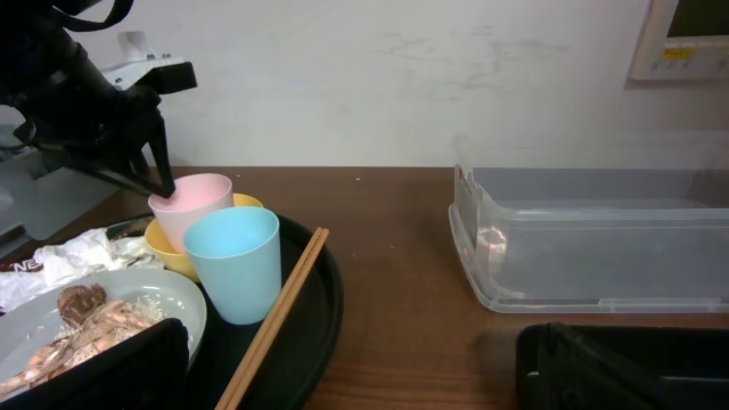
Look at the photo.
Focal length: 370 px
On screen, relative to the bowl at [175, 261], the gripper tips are lower.
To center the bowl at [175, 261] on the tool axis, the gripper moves 0.178 m left and 0.125 m down.
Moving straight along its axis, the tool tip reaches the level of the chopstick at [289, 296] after 0.189 m.
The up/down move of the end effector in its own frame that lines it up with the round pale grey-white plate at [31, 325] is 0.159 m down.
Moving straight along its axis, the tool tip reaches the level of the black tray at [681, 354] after 0.119 m.
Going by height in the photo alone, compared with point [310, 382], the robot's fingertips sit higher.
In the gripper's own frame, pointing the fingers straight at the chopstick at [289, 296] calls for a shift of 0.064 m left and 0.138 m down.
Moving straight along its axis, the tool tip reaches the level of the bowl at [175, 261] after 0.224 m.
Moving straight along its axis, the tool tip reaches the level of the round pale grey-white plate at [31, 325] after 0.174 m.
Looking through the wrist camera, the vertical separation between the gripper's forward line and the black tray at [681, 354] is 0.131 m down.
